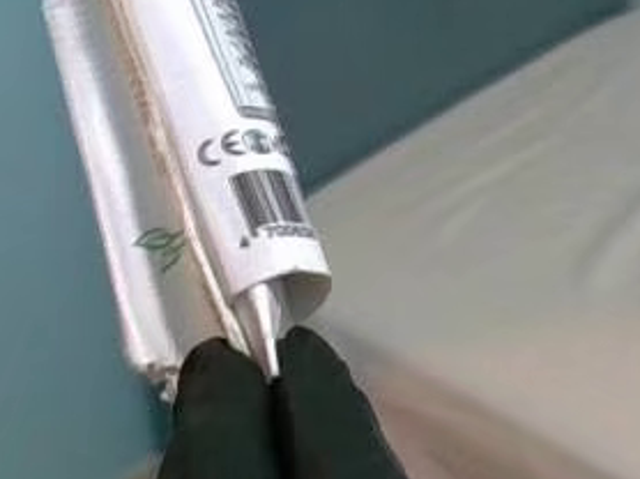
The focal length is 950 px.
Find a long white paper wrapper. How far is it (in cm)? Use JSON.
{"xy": [201, 97], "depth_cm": 12.3}
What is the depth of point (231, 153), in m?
0.12
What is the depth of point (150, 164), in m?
0.13
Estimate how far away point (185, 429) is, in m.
0.09
